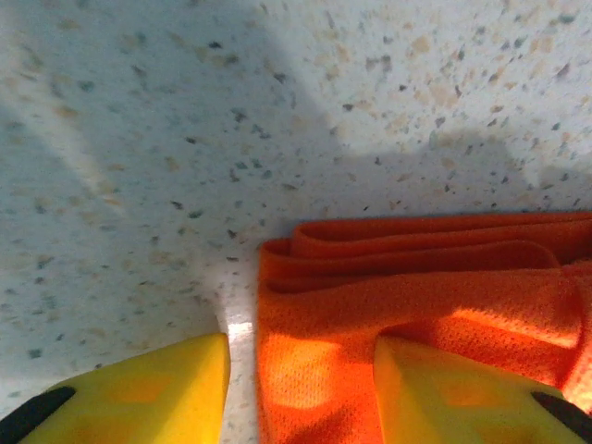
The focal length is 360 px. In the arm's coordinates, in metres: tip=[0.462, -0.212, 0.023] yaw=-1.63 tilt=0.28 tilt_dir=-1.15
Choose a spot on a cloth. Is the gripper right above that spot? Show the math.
Cloth: pixel (492, 290)
Spot straight below the gripper: (300, 353)
Error right in the image ≈ 0.045 m
Error up in the image ≈ 0.019 m
Image right, in the arm's axes = (cos(yaw), sin(yaw)) = (cos(-1.63), sin(-1.63)) = (-0.059, -0.998)
Image up, in the arm's axes = (-sin(yaw), cos(yaw)) = (0.998, -0.059)
Move = error right × image right + error up × image up = 0.045 × (-0.059, -0.998) + 0.019 × (0.998, -0.059) = (0.016, -0.046) m
Goal = tip + move = (0.462, -0.212) + (0.016, -0.046) = (0.478, -0.258) m
Distance to move = √(0.016² + (-0.046)²) = 0.049 m
Lined up (within 0.02 m)? 0.049 ≥ 0.02, so no
